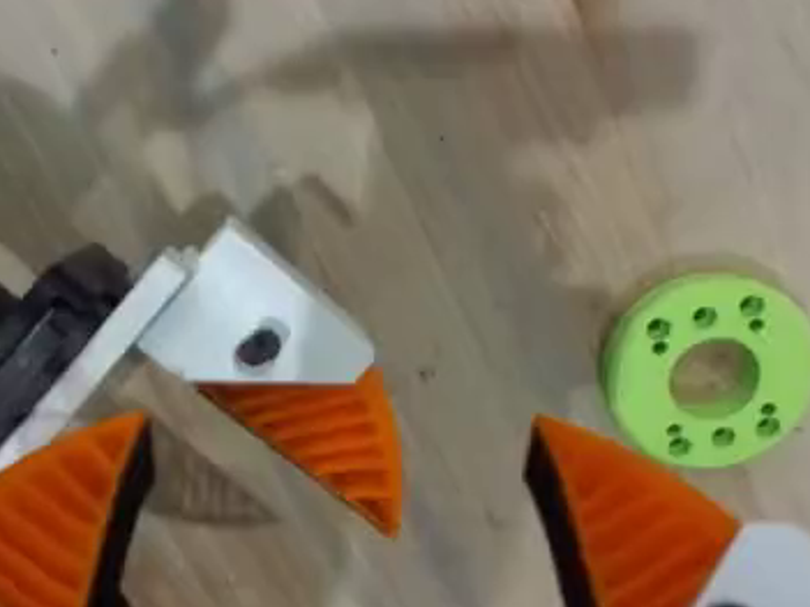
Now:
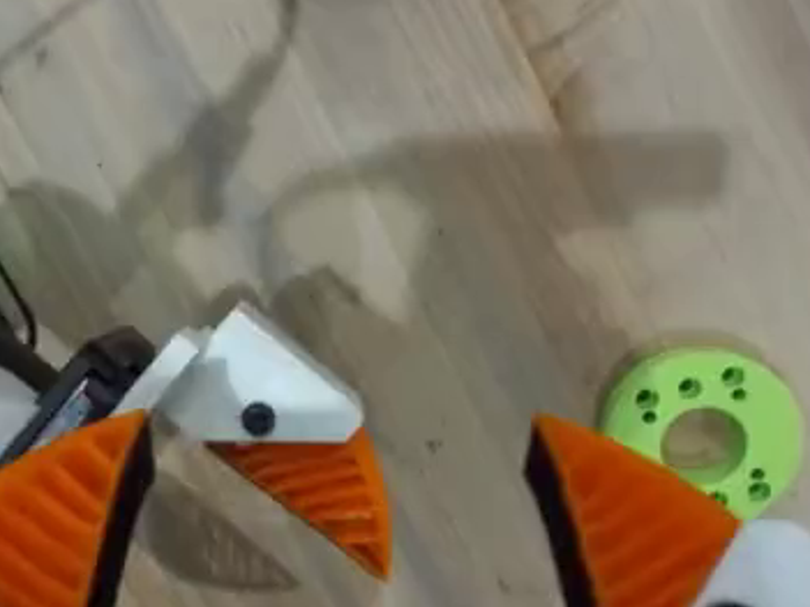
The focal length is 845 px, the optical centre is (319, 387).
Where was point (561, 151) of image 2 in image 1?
[581, 48]
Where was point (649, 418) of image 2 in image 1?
[660, 349]
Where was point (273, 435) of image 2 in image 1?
[271, 375]
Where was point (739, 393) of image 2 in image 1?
[756, 324]
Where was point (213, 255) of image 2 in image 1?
[186, 159]
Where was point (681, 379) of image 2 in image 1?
[696, 308]
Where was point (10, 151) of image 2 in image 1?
out of view
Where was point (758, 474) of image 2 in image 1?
[768, 409]
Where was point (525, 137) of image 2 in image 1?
[541, 31]
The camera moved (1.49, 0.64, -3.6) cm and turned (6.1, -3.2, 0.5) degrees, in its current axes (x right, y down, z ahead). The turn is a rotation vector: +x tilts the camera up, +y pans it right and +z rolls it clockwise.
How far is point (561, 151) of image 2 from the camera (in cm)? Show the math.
Same point in image 1: (581, 48)
Lens distortion: small
Corrected for the turn = (581, 48) rotated by (-6.1, 3.2, -0.5) degrees = (621, 141)
Parallax in x = 621 - 561 = 60 px
Pixels from centre = 621 - 319 = 302 px
Depth = (focal length · move right - pixels from centre · move ahead) / parallax = (845 · 1.49 - 302 · (-3.6)) / 60 = (1259.05 - (-1087.2)) / 60 = 2346.25 / 60 = 39.1 cm
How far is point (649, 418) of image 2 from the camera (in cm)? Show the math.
Same point in image 1: (660, 349)
Lens distortion: small
Corrected for the turn = (660, 349) rotated by (-6.1, 3.2, -0.5) degrees = (717, 436)
Parallax in x = 717 - 649 = 68 px
Pixels from centre = 717 - 319 = 398 px
Depth = (focal length · move right - pixels from centre · move ahead) / parallax = (845 · 1.49 - 398 · (-3.6)) / 68 = (1259.05 - (-1432.8)) / 68 = 2691.85 / 68 = 39.6 cm
